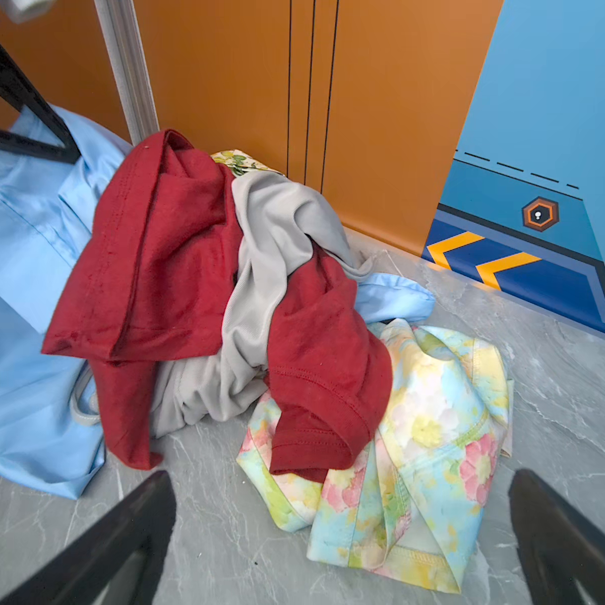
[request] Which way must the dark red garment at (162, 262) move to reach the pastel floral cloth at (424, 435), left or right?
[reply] right
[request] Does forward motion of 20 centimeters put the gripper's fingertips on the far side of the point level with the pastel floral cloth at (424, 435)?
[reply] yes
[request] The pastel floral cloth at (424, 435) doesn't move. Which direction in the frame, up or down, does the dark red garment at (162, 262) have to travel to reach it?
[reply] down
